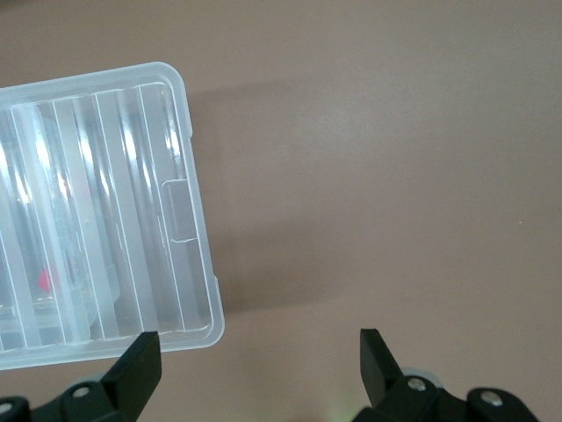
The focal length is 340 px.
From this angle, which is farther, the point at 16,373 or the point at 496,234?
the point at 16,373

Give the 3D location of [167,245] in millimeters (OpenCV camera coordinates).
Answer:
(-182, 52, 534)

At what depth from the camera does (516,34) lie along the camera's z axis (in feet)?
1.877

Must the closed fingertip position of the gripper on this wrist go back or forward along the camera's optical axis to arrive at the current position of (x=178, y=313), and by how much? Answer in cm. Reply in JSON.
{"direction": "forward", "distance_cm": 37.7}

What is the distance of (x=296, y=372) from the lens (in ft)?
2.196

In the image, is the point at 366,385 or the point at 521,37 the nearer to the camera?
the point at 366,385

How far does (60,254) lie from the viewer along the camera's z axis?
527mm

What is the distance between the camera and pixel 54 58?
2.002 ft

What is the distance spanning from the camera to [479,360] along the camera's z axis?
2.133 ft

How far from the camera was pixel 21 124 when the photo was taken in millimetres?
476

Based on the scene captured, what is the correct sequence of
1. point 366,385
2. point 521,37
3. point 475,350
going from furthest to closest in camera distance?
point 475,350 → point 521,37 → point 366,385

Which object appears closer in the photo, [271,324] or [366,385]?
[366,385]

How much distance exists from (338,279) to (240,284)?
0.615 feet

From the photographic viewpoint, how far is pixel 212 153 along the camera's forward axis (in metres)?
0.623

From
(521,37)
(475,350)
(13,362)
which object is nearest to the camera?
(13,362)

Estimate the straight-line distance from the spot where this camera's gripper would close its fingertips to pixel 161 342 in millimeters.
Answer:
414

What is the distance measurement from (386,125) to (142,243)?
460 millimetres

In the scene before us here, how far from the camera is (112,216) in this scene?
21.29 inches

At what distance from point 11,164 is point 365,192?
0.565 m

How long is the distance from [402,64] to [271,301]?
1.609 ft

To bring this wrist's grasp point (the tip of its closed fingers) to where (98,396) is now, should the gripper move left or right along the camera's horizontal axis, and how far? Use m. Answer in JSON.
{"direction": "left", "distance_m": 0.045}

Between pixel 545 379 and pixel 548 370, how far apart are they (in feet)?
0.060

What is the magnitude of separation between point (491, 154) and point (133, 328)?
0.683 m

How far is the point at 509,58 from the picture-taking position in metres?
0.577

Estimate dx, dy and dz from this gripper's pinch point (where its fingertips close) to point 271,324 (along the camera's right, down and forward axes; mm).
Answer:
(-11, 158, 495)

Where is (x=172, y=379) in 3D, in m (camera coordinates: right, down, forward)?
(-0.224, 0.338, 0.683)

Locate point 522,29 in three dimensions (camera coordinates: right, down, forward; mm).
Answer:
(406, -309, 571)
